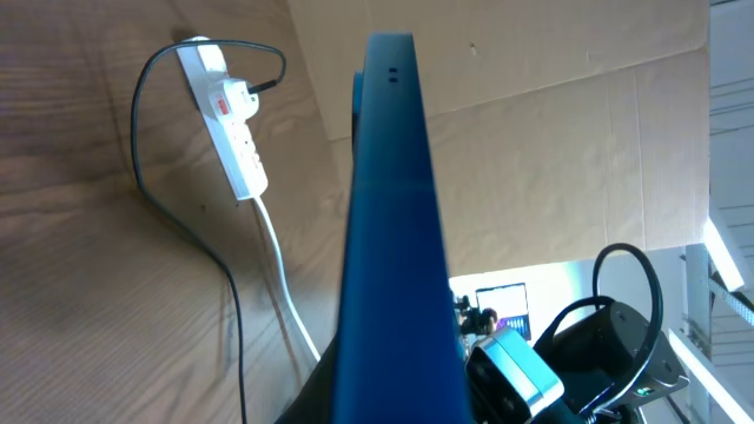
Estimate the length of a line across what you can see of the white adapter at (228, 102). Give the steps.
Real size ≈ 19.3 cm
Edge pixels: (205, 45), (264, 190)
Size in pixels = sqrt((264 - 205)^2 + (190 - 45)^2) = 157 px
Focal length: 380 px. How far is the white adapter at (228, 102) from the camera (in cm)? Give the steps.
Depth = focal length * real size / size in pixels = 380 * 19.3 / 157 = 46.7 cm
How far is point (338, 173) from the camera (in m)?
0.93
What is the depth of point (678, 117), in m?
0.73
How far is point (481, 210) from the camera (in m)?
0.87
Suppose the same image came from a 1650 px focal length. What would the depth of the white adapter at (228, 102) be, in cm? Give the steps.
Depth = focal length * real size / size in pixels = 1650 * 19.3 / 157 = 202.8 cm
